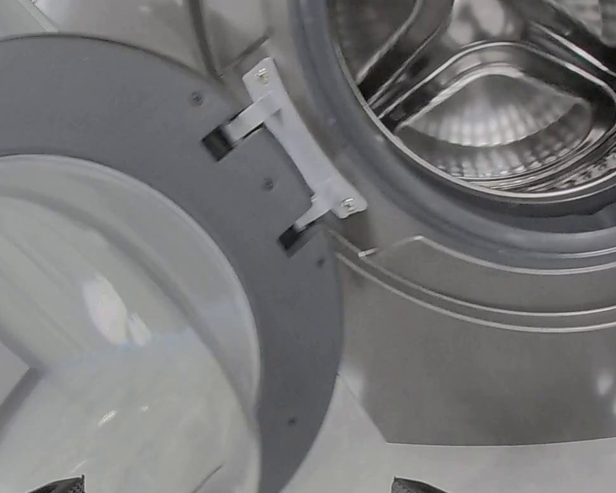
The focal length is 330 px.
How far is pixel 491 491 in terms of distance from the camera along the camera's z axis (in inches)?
14.05

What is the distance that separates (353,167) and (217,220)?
112mm

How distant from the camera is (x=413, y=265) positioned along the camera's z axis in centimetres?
28.9

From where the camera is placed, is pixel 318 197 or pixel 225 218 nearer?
pixel 225 218

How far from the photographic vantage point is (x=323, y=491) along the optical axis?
18.69 inches

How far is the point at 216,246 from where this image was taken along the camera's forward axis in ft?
0.69

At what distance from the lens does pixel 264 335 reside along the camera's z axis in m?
0.23

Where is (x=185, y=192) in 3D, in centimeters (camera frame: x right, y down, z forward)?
(-7.3, -3.5, 19.7)

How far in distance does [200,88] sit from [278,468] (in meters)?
0.30

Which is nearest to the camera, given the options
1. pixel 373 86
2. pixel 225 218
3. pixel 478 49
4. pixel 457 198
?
pixel 225 218

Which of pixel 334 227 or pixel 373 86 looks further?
pixel 373 86

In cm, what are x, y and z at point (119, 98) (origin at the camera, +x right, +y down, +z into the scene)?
(-10.6, -9.4, 17.3)

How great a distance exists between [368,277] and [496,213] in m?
0.12

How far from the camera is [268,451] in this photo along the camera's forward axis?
0.24m

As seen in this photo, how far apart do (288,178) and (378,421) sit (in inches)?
15.12

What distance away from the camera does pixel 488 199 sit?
0.30 meters

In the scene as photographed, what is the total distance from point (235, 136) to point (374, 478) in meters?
0.53

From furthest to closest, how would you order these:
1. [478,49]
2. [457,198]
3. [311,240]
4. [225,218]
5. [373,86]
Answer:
[373,86], [478,49], [457,198], [311,240], [225,218]

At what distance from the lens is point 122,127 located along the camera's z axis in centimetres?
17.6

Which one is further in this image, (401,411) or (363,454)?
(363,454)

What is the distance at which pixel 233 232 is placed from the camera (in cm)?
21.3

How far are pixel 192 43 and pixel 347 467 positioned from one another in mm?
614

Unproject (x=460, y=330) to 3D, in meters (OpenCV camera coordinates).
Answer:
(0.146, 0.074, 0.304)
